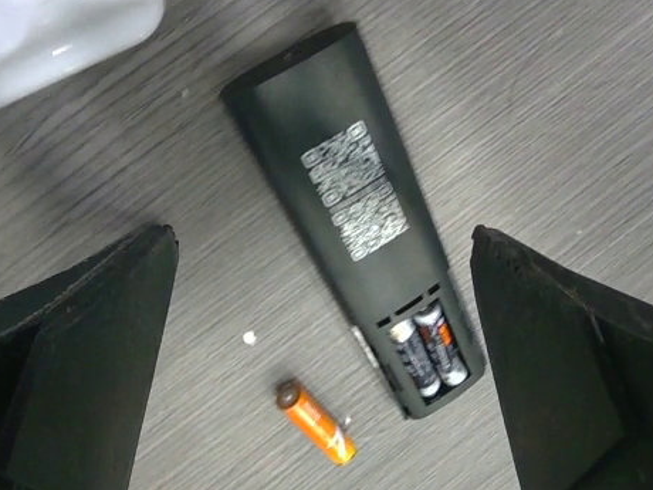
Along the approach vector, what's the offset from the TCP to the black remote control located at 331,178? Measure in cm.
Roughly 1.4cm ahead of the tips.
